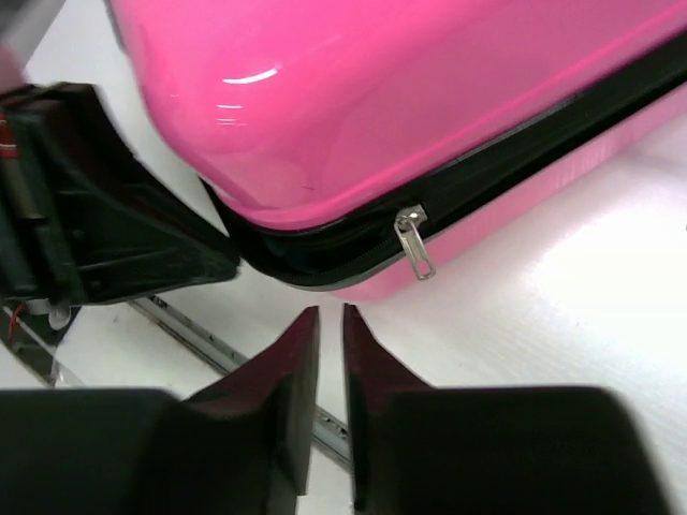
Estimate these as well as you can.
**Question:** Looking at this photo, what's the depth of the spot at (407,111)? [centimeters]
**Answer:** approximately 17.8 cm

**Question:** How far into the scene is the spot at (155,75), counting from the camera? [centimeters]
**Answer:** approximately 16.8 cm

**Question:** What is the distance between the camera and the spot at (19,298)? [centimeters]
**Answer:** approximately 20.0 cm

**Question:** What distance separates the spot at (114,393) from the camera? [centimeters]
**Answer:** approximately 3.5 cm

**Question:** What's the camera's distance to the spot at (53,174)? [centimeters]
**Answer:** approximately 18.8 cm

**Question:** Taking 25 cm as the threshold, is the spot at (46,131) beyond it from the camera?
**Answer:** no

